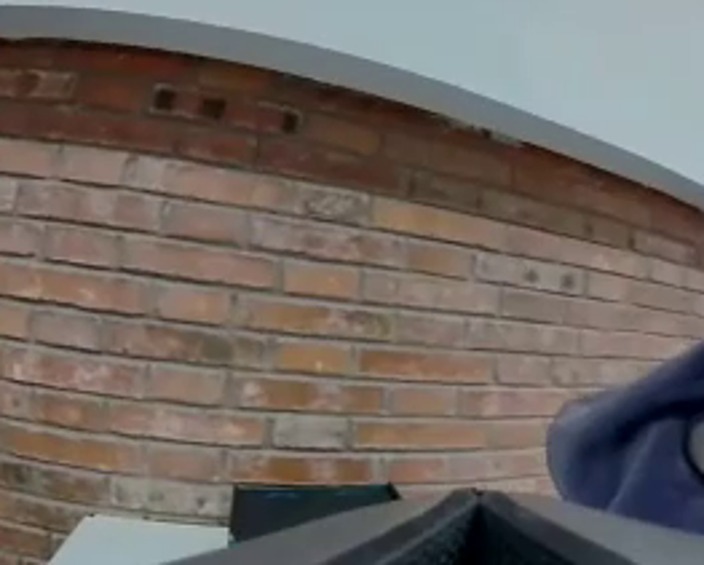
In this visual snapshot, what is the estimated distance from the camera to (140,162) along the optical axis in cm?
59.9

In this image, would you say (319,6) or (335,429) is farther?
(335,429)

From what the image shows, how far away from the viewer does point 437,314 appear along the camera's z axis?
647 mm

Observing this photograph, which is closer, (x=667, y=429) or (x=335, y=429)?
(x=667, y=429)

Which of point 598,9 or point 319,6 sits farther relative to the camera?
point 598,9

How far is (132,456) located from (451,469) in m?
0.506

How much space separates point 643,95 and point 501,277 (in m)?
0.436

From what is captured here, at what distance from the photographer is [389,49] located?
50.2 centimetres

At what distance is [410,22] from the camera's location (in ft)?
1.663

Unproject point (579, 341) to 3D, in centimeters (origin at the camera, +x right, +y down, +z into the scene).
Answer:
(42.8, 11.5, 68.1)

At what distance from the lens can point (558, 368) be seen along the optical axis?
672 mm

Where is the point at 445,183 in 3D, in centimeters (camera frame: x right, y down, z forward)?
(15.1, -16.8, 65.3)

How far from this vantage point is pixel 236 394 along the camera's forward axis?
0.607 metres

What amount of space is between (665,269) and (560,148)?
40.4cm

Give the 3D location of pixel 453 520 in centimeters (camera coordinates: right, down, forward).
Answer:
(2.2, 6.0, 9.0)

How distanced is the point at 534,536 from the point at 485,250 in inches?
24.62

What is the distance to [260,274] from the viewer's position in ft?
2.023

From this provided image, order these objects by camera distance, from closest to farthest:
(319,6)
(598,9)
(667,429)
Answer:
(667,429)
(319,6)
(598,9)

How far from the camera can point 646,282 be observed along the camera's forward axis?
70.9 centimetres

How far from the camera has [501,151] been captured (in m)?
0.668

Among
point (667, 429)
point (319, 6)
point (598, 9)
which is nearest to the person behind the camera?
point (667, 429)

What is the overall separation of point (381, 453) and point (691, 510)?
1.832ft

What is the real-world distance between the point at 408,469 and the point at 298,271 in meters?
0.365
